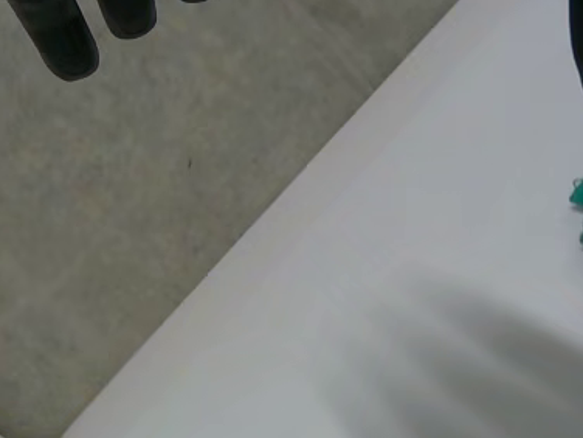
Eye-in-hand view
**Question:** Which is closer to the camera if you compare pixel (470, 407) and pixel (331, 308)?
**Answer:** I'd say pixel (470, 407).

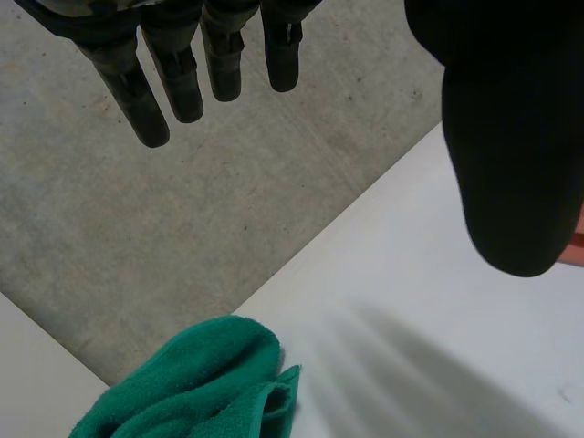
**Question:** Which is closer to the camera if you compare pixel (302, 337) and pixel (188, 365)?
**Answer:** I'd say pixel (188, 365).

